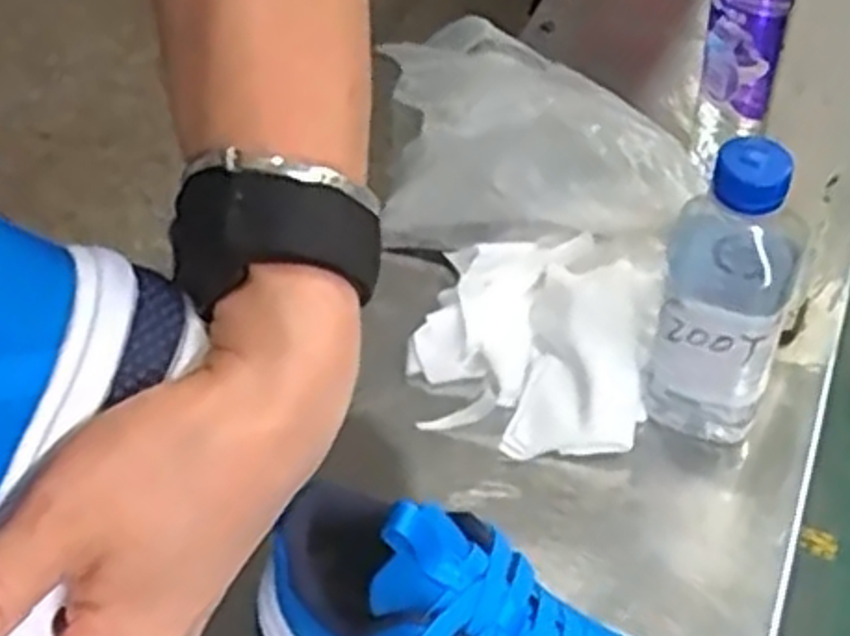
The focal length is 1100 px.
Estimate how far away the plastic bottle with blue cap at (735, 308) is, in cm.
50.6
